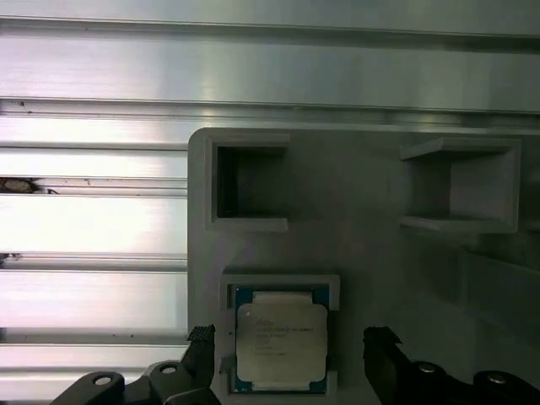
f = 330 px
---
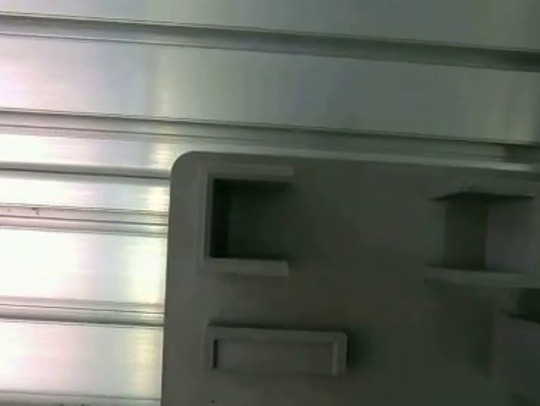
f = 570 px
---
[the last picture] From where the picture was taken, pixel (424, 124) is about 250 millimetres away.
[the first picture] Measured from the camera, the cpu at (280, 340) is 157 millimetres away.
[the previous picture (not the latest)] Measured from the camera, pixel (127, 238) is 174 millimetres away.
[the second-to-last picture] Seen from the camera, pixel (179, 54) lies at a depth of 170 millimetres.
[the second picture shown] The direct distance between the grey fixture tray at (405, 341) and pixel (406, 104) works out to 101 millimetres.
